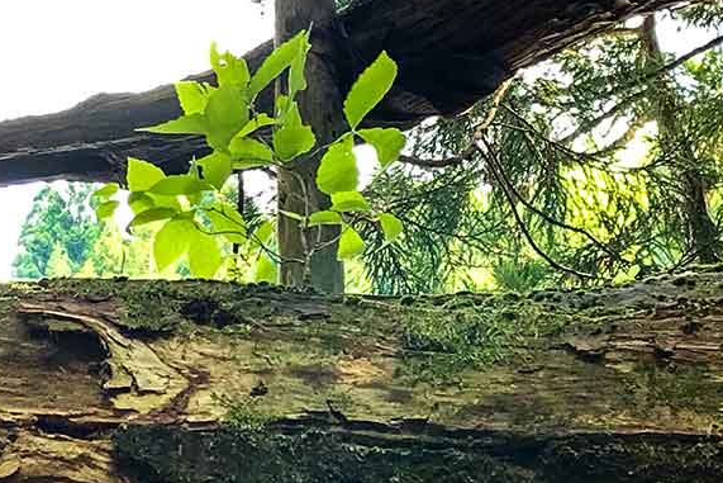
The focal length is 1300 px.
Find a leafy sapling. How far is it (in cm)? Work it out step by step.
Pixel: (255, 148)
Edges: (103, 219), (394, 80)
Span in the image = √((394 − 103)² + (219 − 80)²) = 322 px
True span ≈ 39.2 cm
Distance from the camera = focal length × true span / span in the image = 1300 × 39.2 / 322 = 158.3 cm
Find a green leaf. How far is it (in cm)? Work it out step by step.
Pixel: (370, 89)
Edges: (347, 121), (390, 58)
Span in the image = √((390 − 347)² + (121 − 58)²) = 76 px
True span ≈ 9.0 cm
Distance from the camera = focal length × true span / span in the image = 1300 × 9.0 / 76 = 153.9 cm
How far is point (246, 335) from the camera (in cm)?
145.6
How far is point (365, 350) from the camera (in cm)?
143.1
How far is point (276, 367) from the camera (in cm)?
142.6
